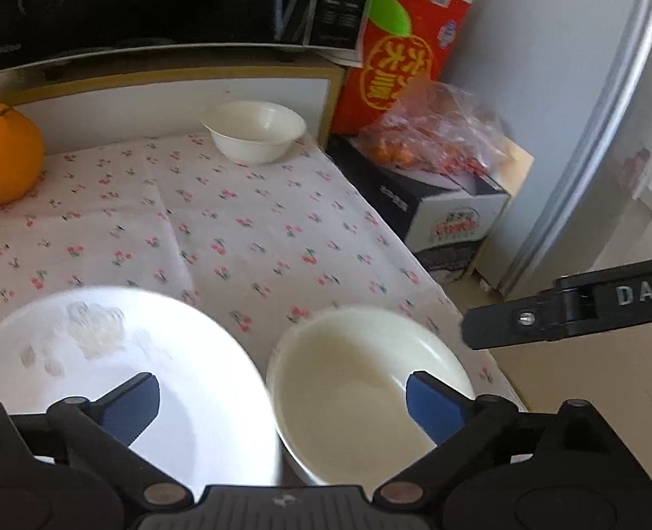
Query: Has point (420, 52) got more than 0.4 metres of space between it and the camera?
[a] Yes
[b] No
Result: [a]
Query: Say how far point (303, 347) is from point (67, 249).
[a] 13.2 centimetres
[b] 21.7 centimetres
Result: [b]
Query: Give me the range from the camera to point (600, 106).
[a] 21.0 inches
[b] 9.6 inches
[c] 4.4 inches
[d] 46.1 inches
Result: [a]
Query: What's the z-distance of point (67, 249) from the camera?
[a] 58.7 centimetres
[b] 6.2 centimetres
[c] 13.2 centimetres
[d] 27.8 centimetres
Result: [d]
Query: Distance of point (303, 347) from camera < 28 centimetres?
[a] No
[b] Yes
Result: [b]
